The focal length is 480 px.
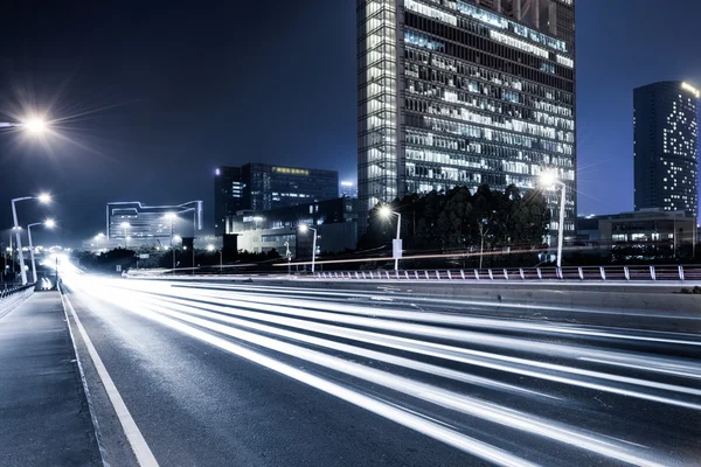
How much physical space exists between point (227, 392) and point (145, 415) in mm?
1428

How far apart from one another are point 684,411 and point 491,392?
99.7 inches

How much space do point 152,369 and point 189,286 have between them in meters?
42.1

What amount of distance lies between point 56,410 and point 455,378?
6067mm

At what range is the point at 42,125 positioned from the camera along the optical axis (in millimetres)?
12938

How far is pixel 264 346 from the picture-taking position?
475 inches

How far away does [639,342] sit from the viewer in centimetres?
1236

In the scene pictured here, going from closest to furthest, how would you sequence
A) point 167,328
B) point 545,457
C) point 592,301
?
point 545,457, point 167,328, point 592,301

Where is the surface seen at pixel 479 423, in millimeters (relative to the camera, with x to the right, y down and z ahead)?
(1624, 2388, 6000)

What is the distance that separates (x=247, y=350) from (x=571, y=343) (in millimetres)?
8238

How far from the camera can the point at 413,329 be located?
15.0 m

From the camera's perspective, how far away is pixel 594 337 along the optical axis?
13.3 meters

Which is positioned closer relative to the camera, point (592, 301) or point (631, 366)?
point (631, 366)

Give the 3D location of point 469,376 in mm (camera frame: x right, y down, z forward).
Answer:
(2125, 2565, 8547)

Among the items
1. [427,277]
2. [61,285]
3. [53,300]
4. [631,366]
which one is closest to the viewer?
[631,366]

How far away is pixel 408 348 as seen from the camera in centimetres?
1150

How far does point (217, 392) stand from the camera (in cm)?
774

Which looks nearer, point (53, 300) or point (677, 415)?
point (677, 415)

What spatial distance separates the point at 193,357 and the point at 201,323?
21.2 feet

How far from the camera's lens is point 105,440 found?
18.2 ft

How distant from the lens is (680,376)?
8.55m

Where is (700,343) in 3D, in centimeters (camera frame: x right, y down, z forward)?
(888, 280, 1211)
